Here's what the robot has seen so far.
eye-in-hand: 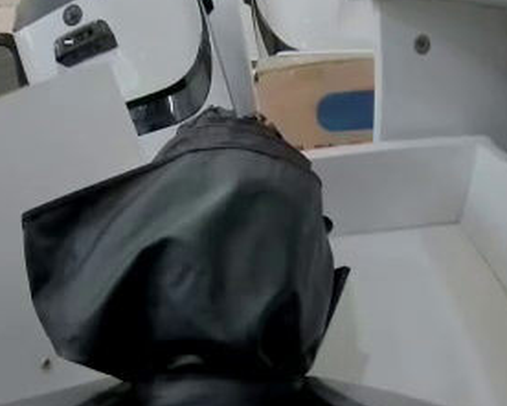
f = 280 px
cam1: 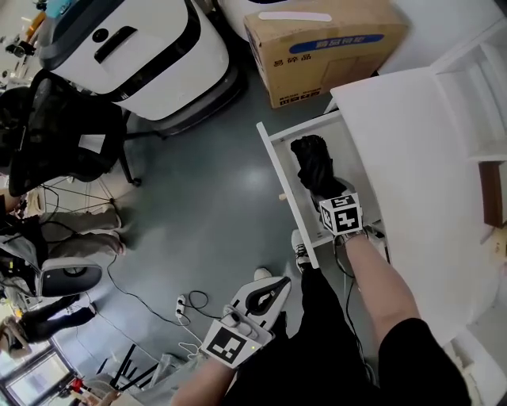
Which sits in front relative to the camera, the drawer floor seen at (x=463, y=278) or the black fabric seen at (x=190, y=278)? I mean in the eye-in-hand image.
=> the black fabric
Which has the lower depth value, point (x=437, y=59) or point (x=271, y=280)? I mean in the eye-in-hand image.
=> point (x=271, y=280)
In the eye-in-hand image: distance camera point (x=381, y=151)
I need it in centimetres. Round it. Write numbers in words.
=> twenty-one centimetres
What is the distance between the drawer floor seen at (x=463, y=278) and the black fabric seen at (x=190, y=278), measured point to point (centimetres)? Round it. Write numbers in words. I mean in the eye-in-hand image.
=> twenty-two centimetres
